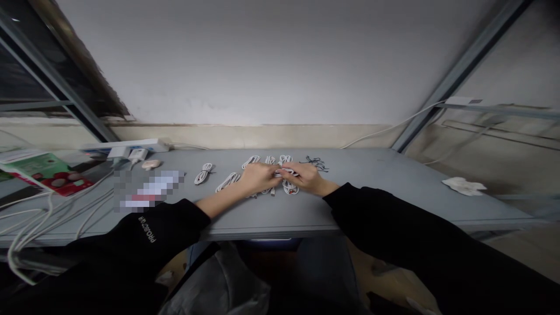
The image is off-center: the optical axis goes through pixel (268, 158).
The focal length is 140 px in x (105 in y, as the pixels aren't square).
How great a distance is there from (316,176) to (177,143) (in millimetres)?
549

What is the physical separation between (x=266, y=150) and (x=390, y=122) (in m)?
0.502

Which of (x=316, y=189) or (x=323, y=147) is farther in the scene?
(x=323, y=147)

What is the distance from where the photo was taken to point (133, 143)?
0.469 meters

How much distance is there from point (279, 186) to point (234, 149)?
322mm

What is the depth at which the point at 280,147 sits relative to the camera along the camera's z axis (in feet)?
1.920

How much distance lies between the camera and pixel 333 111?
0.515 meters

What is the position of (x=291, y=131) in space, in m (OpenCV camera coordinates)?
(0.090, -0.139, 0.544)

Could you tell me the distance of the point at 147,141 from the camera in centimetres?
47.9

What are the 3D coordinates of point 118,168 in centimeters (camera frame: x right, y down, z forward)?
(-47.1, 4.3, 43.0)

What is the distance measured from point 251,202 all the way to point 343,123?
1.672ft

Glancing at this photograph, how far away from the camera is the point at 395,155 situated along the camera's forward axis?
561mm

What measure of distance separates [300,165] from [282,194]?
0.423 ft

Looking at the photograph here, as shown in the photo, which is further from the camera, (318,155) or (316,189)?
(318,155)

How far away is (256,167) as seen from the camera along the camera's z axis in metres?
0.282

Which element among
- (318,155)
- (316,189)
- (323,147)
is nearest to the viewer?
(316,189)

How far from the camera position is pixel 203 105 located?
46.9 cm

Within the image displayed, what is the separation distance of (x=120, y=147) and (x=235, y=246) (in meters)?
0.569

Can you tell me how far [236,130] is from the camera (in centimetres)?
52.7

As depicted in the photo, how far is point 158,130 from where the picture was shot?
0.511 m

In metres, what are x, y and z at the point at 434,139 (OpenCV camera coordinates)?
(0.722, -0.109, 0.599)

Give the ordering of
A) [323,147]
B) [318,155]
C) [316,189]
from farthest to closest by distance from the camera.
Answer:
1. [323,147]
2. [318,155]
3. [316,189]
